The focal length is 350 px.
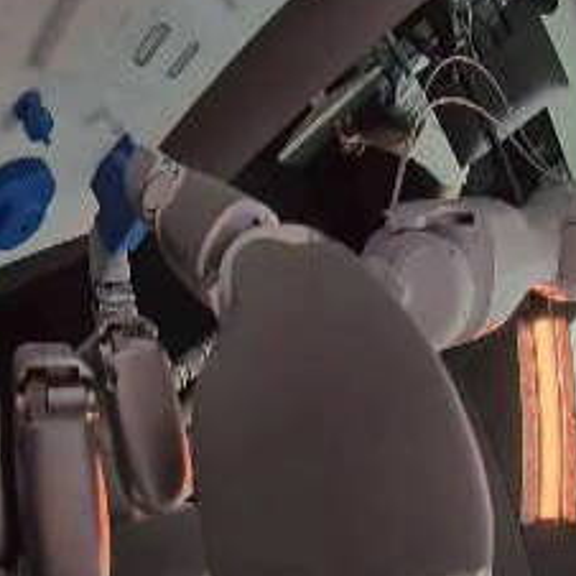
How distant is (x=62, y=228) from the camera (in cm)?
25.2

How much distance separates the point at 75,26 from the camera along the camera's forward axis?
0.102 meters

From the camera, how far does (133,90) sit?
0.180 m

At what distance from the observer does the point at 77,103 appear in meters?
0.148

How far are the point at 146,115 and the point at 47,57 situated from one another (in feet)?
0.394

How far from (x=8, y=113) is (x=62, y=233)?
6.73 inches

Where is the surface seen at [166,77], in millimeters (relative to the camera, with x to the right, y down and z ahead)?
(-69, -105, 189)

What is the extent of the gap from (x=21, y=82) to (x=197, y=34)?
0.105 metres

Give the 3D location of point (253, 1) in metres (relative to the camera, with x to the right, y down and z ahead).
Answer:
(-0.014, -0.146, 0.194)

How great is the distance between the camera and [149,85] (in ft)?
0.592

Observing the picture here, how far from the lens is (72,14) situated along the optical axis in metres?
0.096

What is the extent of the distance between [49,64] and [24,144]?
5.2cm

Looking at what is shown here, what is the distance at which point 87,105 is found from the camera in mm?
158

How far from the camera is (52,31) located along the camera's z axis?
97 millimetres

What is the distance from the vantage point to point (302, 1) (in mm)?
253

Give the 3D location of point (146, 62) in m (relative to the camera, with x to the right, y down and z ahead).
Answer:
(-0.070, -0.099, 0.160)

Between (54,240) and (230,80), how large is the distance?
0.199 m

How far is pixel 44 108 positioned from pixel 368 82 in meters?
1.729
